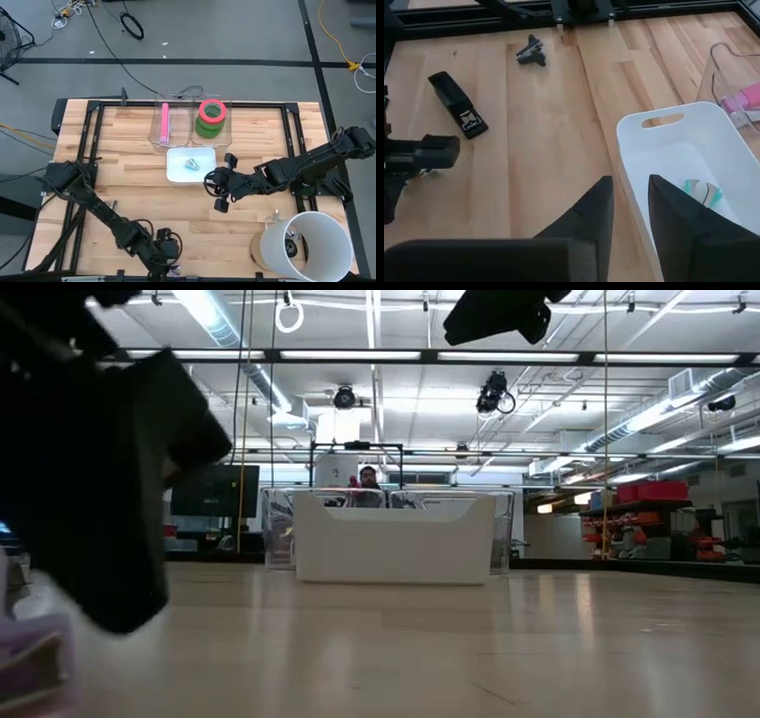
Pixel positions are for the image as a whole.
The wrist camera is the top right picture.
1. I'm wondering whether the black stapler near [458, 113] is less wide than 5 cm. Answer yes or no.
Yes
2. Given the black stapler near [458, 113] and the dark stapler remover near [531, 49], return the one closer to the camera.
The black stapler
